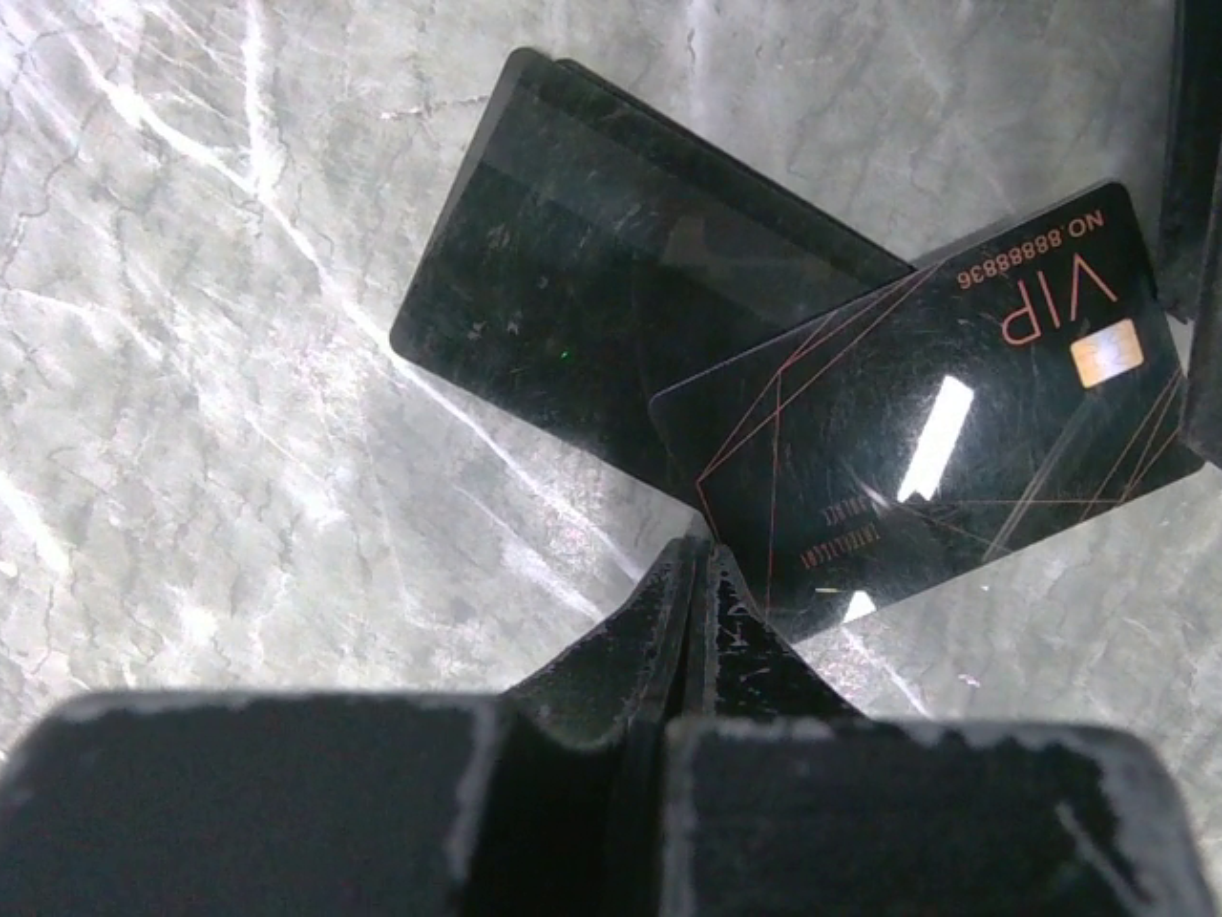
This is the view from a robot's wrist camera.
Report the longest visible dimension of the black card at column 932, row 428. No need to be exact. 8 cm
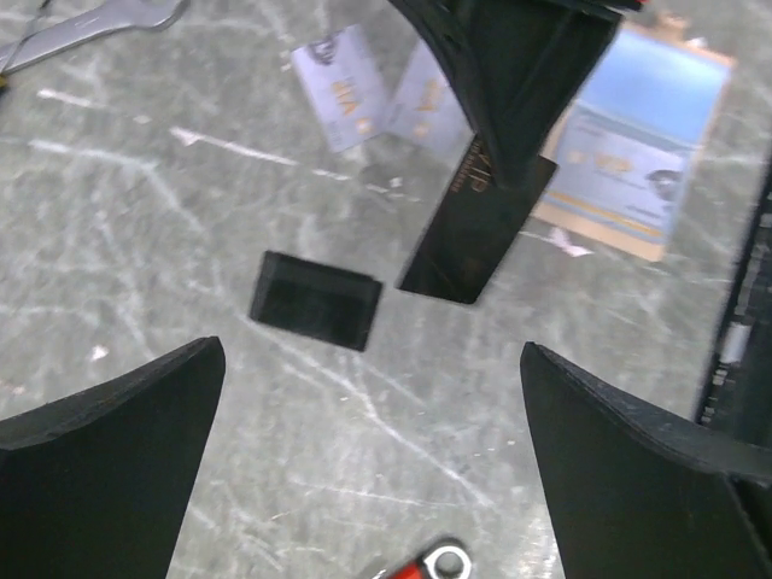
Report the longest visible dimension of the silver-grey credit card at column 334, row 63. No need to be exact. 8 cm
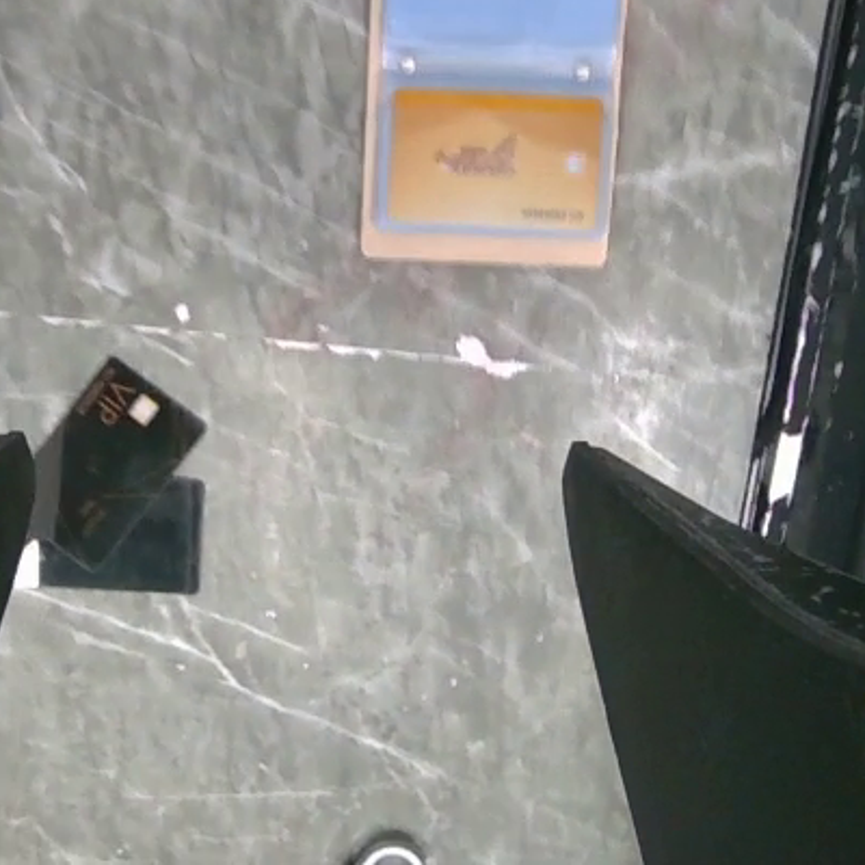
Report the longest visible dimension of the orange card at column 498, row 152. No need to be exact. 9 cm
